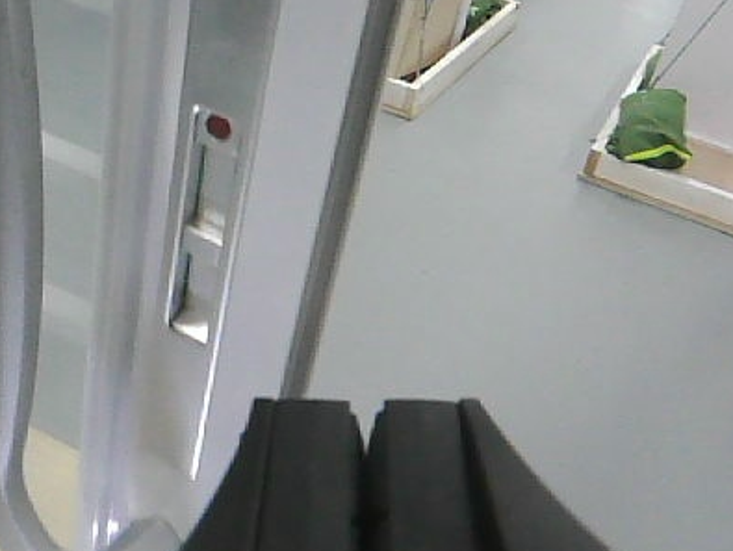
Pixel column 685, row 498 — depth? Approximately 1.54 m.
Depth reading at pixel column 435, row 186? Approximately 2.22 m.
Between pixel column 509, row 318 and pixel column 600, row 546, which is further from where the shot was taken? Pixel column 509, row 318.
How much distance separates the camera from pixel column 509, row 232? Approximately 2.11 m.
